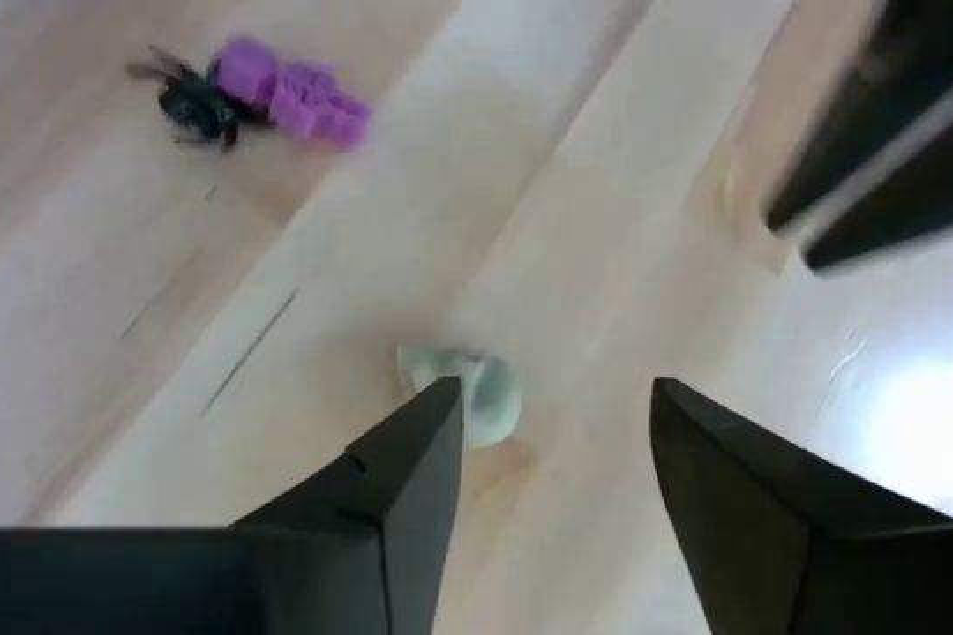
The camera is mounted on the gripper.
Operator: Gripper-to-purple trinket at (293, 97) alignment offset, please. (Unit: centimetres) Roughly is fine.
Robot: Left: 6 cm, up: 6 cm
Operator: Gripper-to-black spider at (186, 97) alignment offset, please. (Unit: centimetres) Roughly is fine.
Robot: Left: 9 cm, up: 6 cm
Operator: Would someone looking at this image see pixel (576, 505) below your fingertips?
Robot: Yes
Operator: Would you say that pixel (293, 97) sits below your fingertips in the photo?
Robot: No
